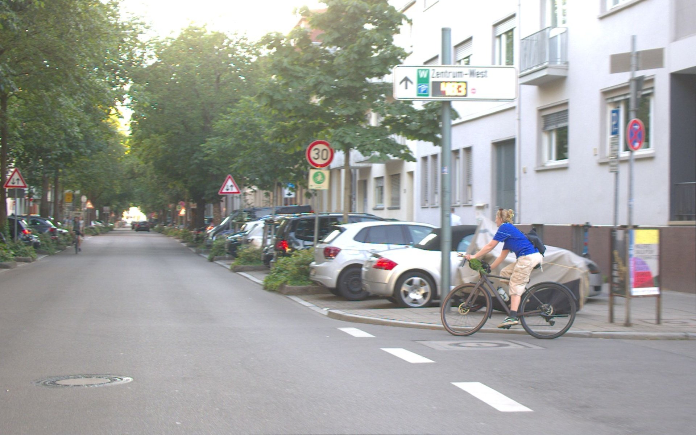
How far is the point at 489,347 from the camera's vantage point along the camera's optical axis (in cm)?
1478

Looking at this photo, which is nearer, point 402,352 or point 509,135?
point 402,352

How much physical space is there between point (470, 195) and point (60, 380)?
28.3 metres

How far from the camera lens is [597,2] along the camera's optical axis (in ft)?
89.0

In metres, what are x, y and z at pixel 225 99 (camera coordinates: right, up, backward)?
(-5.63, 5.30, -58.04)

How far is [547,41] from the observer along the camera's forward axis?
29.1 m

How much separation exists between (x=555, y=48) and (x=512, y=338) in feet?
46.0

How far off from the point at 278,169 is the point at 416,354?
920 inches

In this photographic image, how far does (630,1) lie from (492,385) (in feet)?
56.0

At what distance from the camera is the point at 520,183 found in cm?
3352

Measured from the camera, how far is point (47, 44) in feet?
127

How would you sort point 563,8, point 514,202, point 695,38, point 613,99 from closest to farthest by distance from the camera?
point 695,38, point 613,99, point 563,8, point 514,202

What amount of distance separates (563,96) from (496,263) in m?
14.6

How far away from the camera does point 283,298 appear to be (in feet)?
79.9

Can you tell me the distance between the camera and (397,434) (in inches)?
336

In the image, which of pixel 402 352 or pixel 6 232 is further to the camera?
pixel 6 232

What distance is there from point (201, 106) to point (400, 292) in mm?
39280

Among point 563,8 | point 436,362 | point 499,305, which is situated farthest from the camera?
point 563,8

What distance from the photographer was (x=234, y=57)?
190ft

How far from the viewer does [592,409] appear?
970 cm

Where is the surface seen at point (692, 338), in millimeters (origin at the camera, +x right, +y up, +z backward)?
(4278, -1535, -15321)

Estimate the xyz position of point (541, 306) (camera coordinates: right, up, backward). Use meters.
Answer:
(2.37, -1.12, -15.05)

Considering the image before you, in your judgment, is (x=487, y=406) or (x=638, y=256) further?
(x=638, y=256)
